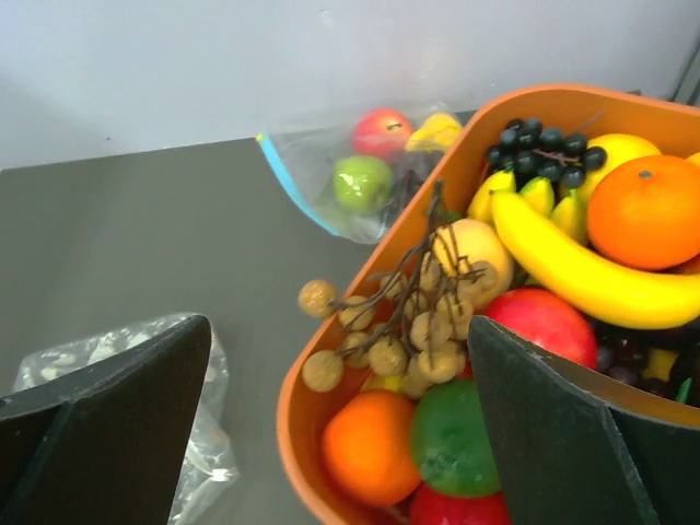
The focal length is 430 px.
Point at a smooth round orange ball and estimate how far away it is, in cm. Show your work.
Pixel: (645, 207)
Opposite edges: (643, 158), (643, 269)
Apparent size = 269 - 158 = 111 px
Actual size ≈ 7.3 cm
Depth = focal length · actual size / apparent size = 430 · 7.3 / 111 = 28.3 cm
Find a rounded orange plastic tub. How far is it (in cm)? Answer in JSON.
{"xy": [567, 106], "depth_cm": 36.5}
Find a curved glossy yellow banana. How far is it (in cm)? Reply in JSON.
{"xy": [620, 295], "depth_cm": 26.8}
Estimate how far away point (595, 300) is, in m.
0.28
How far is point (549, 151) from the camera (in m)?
0.34
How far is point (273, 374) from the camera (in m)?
0.48
